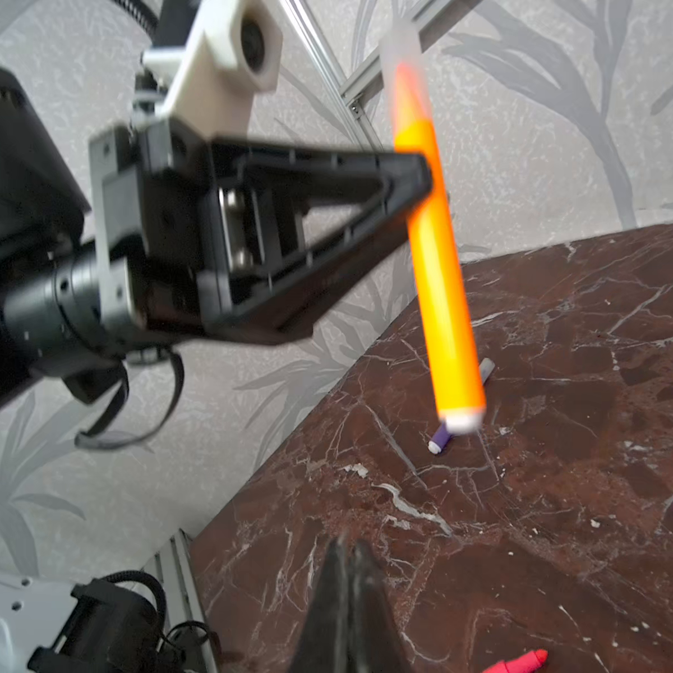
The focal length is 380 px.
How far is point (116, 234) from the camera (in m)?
0.118
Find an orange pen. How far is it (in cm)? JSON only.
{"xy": [437, 267], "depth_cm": 12.7}
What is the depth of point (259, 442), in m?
0.715
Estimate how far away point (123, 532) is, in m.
0.612
